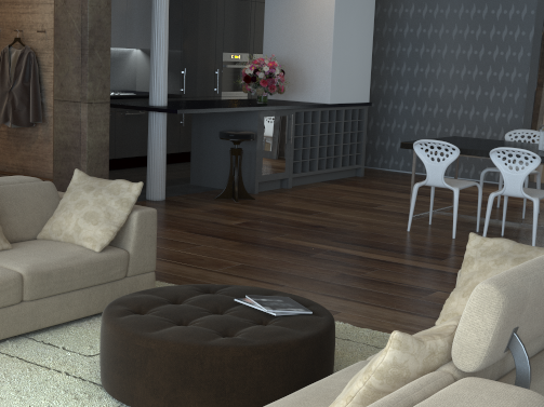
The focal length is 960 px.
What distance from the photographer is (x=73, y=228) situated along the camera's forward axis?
5379 mm

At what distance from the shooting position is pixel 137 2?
1218 centimetres

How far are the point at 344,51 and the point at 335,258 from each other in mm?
4662

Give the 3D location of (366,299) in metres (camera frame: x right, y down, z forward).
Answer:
(0.59, 0.61, 6.04)

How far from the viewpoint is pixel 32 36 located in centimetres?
846

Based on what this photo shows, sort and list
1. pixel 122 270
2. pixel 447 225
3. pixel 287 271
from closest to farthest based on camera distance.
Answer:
pixel 122 270, pixel 287 271, pixel 447 225

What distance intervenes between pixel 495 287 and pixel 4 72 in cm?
688

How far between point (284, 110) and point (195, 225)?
8.68 ft

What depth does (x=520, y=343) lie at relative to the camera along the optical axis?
2.64m

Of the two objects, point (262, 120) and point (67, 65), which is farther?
point (262, 120)

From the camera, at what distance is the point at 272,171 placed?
1046 cm

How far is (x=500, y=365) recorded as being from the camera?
2.83m

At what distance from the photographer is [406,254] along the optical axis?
7.48 m

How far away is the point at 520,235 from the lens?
8.49 metres

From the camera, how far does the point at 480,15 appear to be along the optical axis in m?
11.9

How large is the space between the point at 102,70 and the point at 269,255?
226 centimetres

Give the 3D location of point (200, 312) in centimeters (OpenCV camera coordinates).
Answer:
(-32, 49, 428)

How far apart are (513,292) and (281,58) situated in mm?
9166

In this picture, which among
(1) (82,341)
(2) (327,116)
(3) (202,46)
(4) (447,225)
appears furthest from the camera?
(3) (202,46)

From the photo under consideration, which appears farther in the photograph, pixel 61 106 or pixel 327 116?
pixel 327 116

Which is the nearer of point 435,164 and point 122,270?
point 122,270

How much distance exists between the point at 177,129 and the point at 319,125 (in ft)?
7.31

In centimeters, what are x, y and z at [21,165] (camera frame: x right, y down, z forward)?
(-229, -34, 873)
